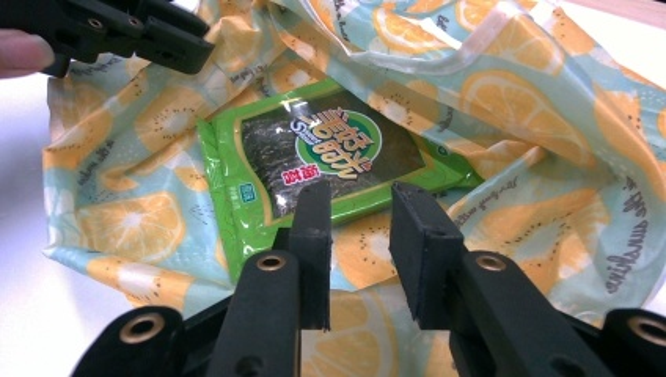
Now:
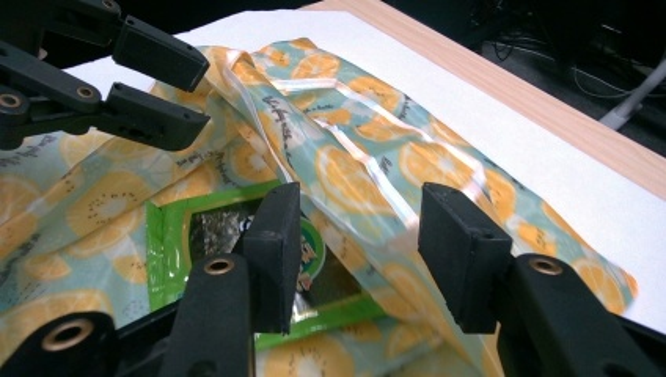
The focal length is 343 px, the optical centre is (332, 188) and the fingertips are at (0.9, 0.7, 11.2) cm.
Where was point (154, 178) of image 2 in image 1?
[211, 94]
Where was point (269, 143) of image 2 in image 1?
[322, 21]
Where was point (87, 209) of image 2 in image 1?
[153, 123]
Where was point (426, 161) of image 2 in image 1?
[485, 9]
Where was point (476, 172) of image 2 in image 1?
[542, 4]
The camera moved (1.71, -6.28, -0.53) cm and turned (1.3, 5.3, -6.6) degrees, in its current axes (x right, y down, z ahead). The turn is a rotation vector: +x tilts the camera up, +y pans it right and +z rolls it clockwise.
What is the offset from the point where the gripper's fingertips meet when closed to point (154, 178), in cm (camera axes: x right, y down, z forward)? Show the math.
Match in image 1: (211, 94)
Lens distortion: small
Without the rotation = (211, 94) rotated by (-1.3, -5.3, 6.6) degrees = (187, 84)
Shift in y = 84 - 178 = -94 px
Pixels from centre = 84 - 188 = -104 px
Depth = (focal length * move down - pixels from centre * move ahead) / shift = (343 * (-6.28) - (-104) * (-0.53)) / (-94) = (-2154.04 - 55.12) / (-94) = -2209.16 / (-94) = 23.5 cm
Right of the camera = (x - centre x) * depth / focal length = (154 - 332) * 23.5 / 343 = -12.2 cm
Down from the camera = (y - centre y) * depth / focal length = (178 - 188) * 23.5 / 343 = -0.7 cm
From the fingertips = (right, down, depth) - fingertips = (-12.2, -0.7, 23.5) - (0.9, 0.7, 11.2) = (-13.1, -1.4, 12.3) cm
Between the fingers? no
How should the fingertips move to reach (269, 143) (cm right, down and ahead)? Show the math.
Match in image 1: (322, 21)
Lens distortion: small
Without the rotation = (322, 21) rotated by (-1.3, -5.3, 6.6) degrees = (309, 28)
Shift in y = 28 - 143 = -115 px
Pixels from centre = 28 - 188 = -160 px
Depth = (focal length * move down - pixels from centre * move ahead) / shift = (343 * (-6.28) - (-160) * (-0.53)) / (-115) = (-2154.04 - 84.8) / (-115) = -2238.84 / (-115) = 19.5 cm
Right of the camera = (x - centre x) * depth / focal length = (269 - 332) * 19.5 / 343 = -3.6 cm
Down from the camera = (y - centre y) * depth / focal length = (143 - 188) * 19.5 / 343 = -2.6 cm
From the fingertips = (right, down, depth) - fingertips = (-3.6, -2.6, 19.5) - (0.9, 0.7, 11.2) = (-4.5, -3.3, 8.3) cm
Between the fingers? no
